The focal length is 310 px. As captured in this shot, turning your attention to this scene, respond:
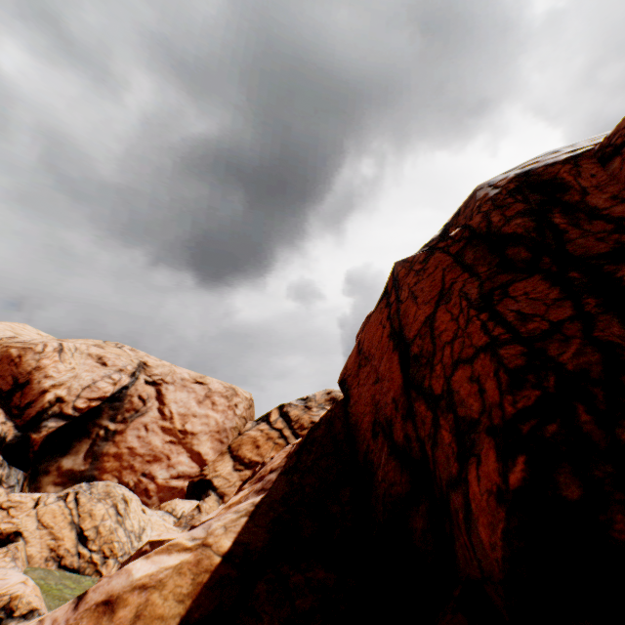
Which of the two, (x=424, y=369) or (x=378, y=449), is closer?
(x=424, y=369)

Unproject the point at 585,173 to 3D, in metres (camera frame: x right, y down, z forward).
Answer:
(7.29, -3.72, 8.35)

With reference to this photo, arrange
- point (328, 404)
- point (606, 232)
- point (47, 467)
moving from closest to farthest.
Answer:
1. point (606, 232)
2. point (47, 467)
3. point (328, 404)

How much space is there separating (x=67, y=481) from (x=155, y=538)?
21.9m

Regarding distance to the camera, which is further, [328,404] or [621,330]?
[328,404]

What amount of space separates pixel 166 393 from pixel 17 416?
41.9 ft

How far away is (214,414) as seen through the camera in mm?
38438

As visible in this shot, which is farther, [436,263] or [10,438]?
[10,438]

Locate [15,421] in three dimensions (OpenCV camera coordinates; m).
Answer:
(-25.45, 9.32, 26.75)

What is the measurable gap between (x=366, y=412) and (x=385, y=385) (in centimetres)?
141

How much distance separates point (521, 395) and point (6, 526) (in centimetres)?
2626

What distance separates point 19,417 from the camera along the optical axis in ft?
88.9

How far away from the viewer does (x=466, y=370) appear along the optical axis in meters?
6.71

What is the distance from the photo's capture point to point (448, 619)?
4719 mm

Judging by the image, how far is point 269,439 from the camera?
117 feet

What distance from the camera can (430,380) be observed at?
7.98 meters

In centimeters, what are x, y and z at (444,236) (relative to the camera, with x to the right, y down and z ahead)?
(557, -319, 1316)

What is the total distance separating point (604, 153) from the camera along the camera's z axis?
8.17 metres

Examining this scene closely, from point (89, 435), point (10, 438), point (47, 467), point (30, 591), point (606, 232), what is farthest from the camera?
point (89, 435)

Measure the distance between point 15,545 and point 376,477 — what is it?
67.8 feet

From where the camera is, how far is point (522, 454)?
4.91 meters

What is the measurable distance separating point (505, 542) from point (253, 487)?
11930 mm

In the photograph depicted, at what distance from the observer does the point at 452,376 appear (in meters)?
7.11
